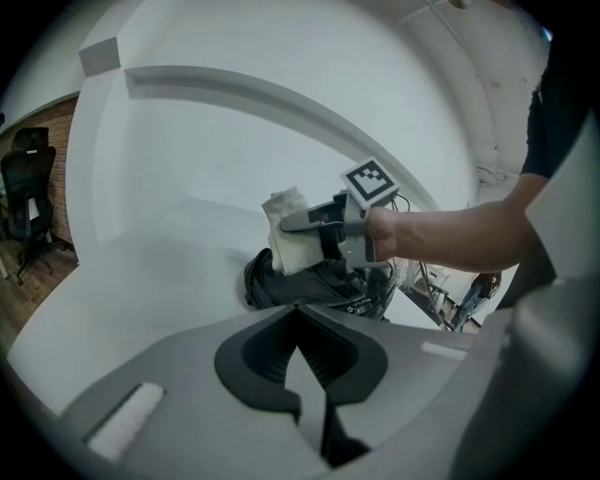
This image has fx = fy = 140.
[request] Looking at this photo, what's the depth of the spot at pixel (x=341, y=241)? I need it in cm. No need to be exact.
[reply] About 22 cm
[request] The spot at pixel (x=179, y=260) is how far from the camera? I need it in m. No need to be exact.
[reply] About 0.27 m
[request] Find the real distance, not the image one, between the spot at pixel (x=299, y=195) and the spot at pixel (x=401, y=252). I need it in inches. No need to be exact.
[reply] About 8 in
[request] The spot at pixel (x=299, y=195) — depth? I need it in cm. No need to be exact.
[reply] About 25 cm
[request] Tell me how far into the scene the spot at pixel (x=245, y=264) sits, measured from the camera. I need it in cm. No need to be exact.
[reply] About 35 cm
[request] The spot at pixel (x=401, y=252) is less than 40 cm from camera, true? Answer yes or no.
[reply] Yes
